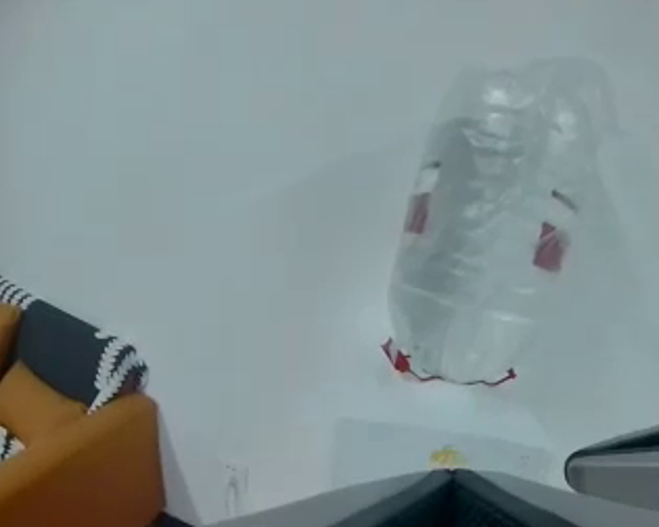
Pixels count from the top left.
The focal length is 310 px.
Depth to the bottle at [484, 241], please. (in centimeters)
Around 34.1 centimeters.

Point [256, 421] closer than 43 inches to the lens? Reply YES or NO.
YES.

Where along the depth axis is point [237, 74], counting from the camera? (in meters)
Around 0.736 meters.

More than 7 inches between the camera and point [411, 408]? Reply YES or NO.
YES.

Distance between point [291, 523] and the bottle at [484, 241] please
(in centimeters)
Around 34.8 centimeters.

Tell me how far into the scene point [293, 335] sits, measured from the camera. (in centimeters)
Around 69.3 centimeters.

